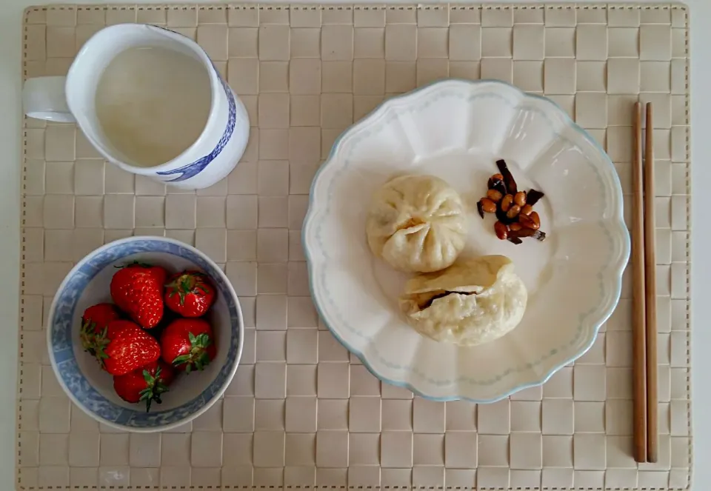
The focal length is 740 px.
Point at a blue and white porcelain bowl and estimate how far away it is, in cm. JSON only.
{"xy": [97, 379], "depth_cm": 47.4}
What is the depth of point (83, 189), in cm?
50.4
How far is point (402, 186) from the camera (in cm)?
47.1
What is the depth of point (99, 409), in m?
0.464
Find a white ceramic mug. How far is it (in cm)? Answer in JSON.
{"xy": [83, 106], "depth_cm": 42.2}
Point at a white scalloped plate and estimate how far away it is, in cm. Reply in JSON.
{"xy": [466, 164], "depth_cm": 49.0}
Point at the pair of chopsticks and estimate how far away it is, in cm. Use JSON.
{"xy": [643, 292], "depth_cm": 48.9}
